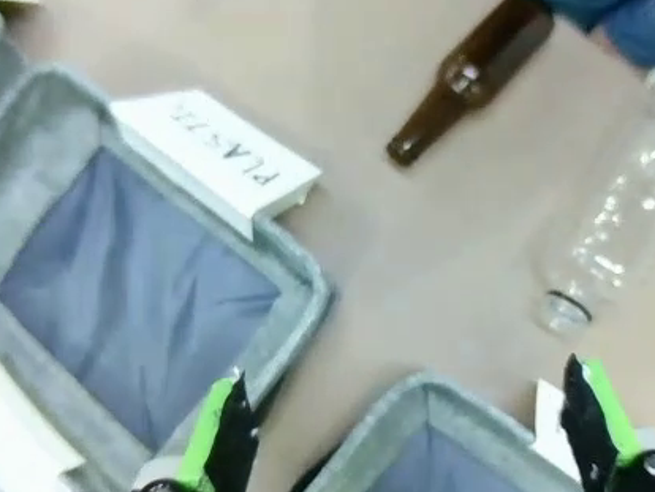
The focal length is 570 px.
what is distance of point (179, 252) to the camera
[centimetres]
45.4
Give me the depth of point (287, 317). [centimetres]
42.2
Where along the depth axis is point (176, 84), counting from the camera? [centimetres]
49.2
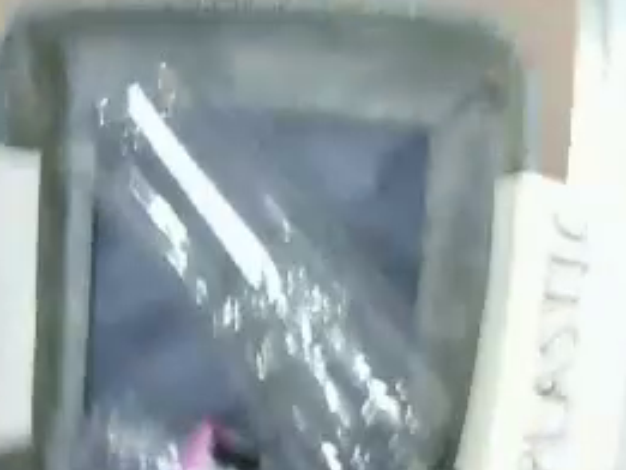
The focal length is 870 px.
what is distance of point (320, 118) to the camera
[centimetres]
43.0
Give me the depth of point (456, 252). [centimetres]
41.4
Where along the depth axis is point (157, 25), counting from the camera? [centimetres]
36.7
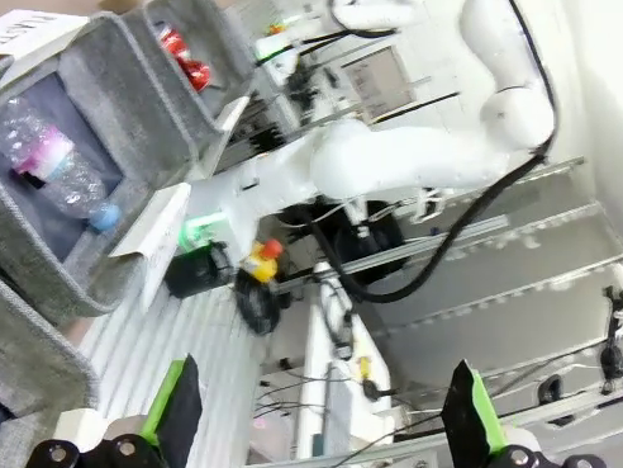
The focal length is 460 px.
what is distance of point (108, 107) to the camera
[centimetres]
51.3
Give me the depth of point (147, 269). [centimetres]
43.2
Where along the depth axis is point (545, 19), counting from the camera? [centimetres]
297.6
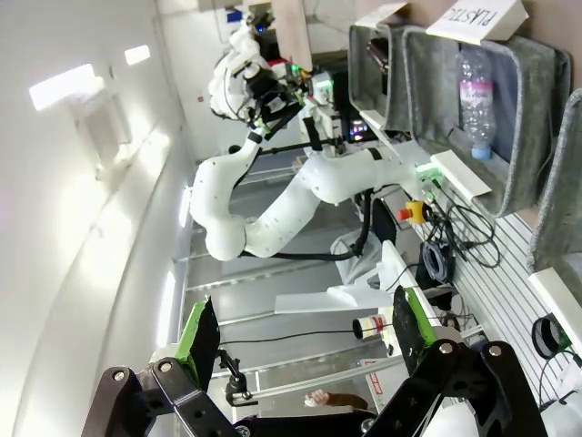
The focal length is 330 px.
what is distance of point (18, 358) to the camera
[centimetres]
113.7
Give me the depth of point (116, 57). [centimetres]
302.8
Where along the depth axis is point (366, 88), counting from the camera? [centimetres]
83.4
